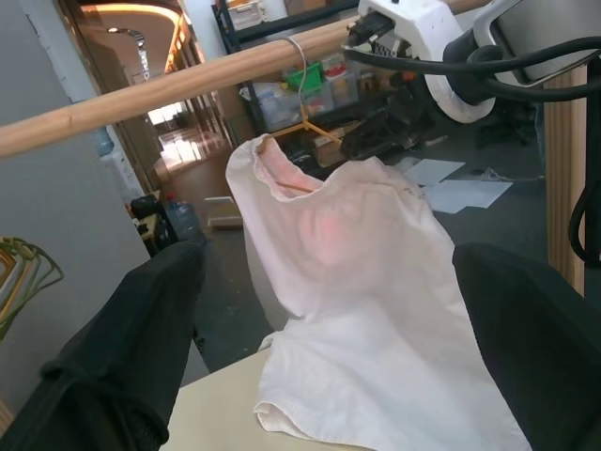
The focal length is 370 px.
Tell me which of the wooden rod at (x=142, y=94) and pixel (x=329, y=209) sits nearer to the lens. Comparing how far the wooden rod at (x=142, y=94) and pixel (x=329, y=209) are from the camera, the nearer is the wooden rod at (x=142, y=94).
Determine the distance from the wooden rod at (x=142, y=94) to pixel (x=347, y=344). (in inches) The distance of the wooden rod at (x=142, y=94) from pixel (x=347, y=344) is about 13.5 in.
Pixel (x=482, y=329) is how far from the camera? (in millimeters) The z-distance from the camera to pixel (x=482, y=329) is 88 mm.
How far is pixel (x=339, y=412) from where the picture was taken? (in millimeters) The estimated depth of pixel (x=339, y=412) from the camera is 398 mm.
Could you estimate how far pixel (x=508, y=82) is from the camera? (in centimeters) In this image, the depth of pixel (x=508, y=82) is roughly 22.4 cm.
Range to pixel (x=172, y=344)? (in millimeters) The camera is separated from pixel (x=172, y=344) by 76 mm.
